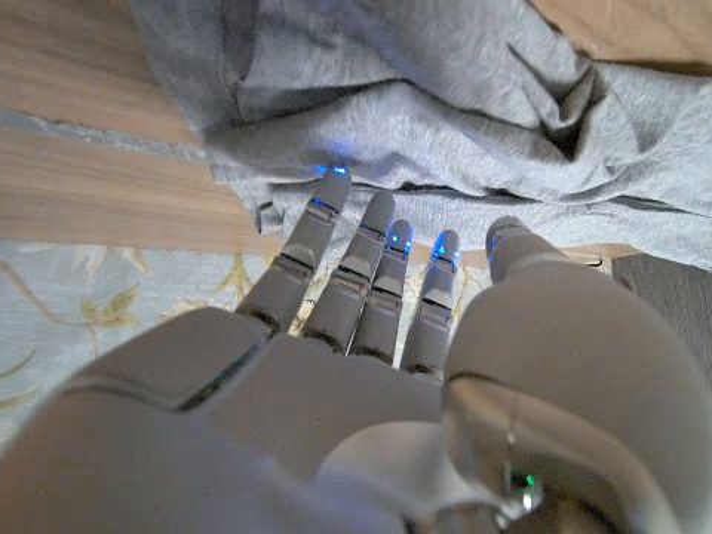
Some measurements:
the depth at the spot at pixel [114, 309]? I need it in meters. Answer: About 0.396 m.
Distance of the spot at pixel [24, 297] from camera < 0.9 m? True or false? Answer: True.
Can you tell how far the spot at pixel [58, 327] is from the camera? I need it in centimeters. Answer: About 37.4 cm.
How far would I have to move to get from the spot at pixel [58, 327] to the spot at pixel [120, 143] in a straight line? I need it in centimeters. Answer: About 27.6 cm.
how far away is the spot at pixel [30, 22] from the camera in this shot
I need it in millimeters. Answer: About 125 mm.
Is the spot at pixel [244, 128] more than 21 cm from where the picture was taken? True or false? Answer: False.
